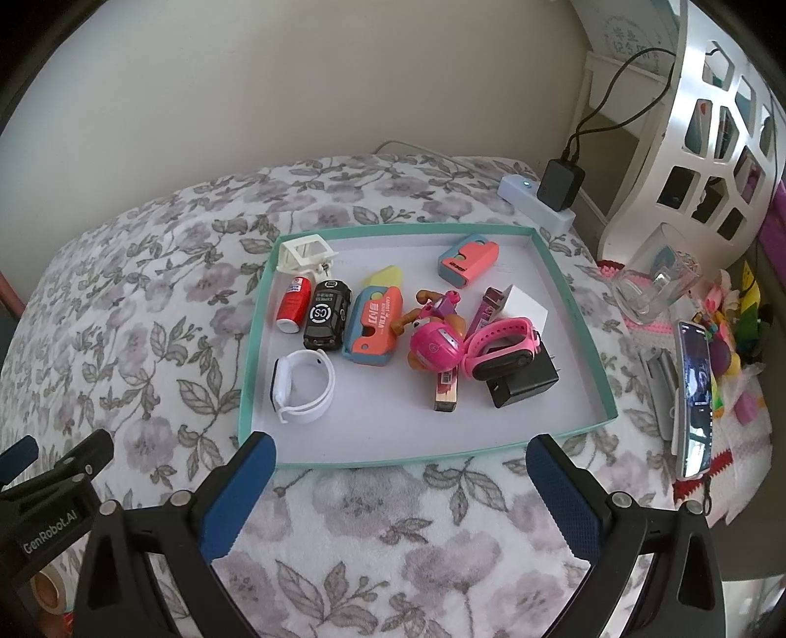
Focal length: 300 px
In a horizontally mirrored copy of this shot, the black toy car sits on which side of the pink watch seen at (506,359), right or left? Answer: Right
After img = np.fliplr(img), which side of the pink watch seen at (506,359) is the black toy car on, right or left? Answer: Right
